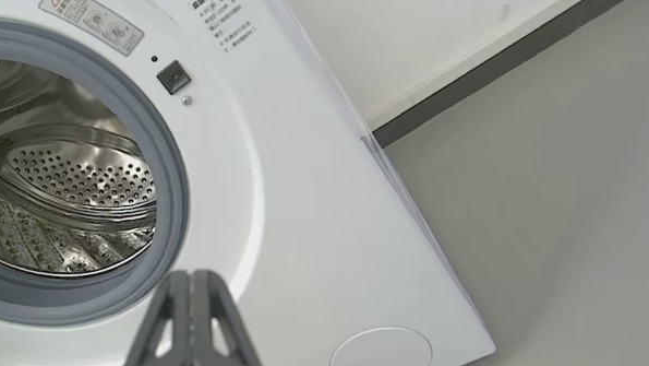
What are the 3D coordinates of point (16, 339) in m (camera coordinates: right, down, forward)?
(-0.361, 0.182, 0.565)

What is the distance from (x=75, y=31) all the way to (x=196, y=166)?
0.510 ft

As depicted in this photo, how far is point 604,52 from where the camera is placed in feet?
3.356

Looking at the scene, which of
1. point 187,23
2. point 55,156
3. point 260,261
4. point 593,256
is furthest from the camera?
point 55,156

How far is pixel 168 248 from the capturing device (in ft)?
1.740

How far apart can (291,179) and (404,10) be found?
2.107 ft

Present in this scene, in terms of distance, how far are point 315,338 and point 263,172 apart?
21.4 cm

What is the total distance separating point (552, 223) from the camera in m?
0.797

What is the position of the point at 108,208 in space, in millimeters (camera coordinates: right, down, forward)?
(-371, 37, 889)

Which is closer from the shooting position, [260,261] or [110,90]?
[110,90]

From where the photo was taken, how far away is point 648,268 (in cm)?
67.7

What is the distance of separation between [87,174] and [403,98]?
1.995 ft

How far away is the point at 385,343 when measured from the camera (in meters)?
0.616

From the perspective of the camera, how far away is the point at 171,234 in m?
0.526

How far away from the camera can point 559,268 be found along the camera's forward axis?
735mm

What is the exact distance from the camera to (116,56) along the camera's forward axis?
44.1 cm

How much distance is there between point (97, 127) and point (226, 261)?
432 millimetres

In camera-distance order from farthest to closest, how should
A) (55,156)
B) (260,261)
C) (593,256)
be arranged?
(55,156) → (593,256) → (260,261)

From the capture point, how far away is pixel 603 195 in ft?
2.599

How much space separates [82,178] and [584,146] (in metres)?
0.761

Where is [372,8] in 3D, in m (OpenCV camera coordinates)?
(0.073, -0.301, 1.037)

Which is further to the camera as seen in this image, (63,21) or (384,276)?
(384,276)

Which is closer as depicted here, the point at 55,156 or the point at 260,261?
the point at 260,261
